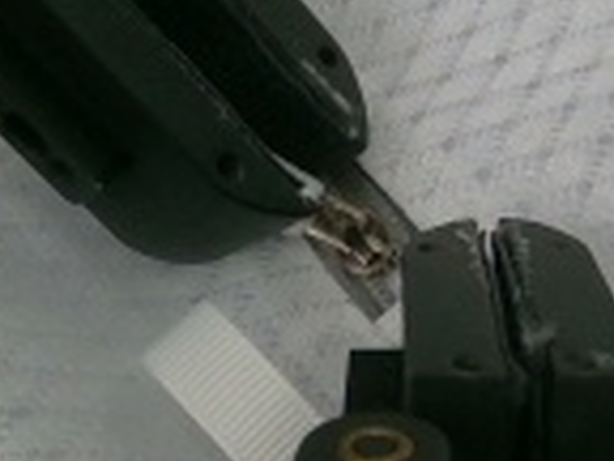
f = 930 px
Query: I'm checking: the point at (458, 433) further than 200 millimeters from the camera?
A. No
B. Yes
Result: A. No
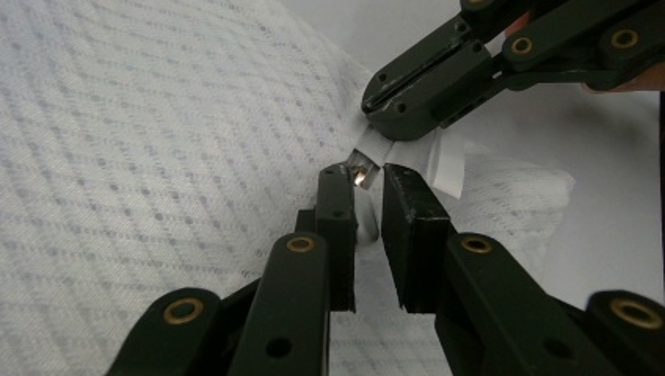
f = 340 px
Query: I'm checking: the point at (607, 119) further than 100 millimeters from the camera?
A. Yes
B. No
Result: A. Yes
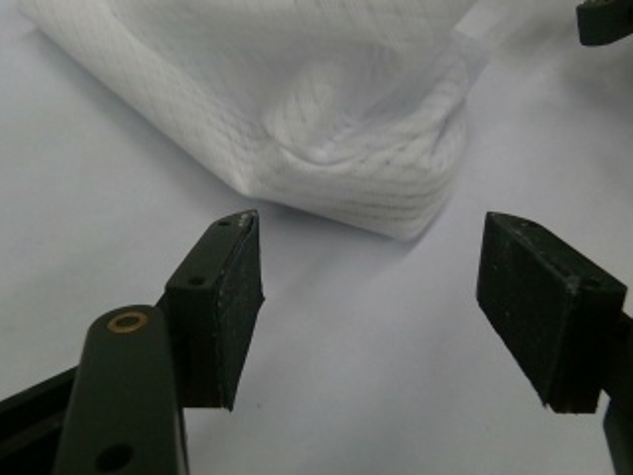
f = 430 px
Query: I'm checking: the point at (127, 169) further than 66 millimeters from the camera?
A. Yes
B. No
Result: A. Yes
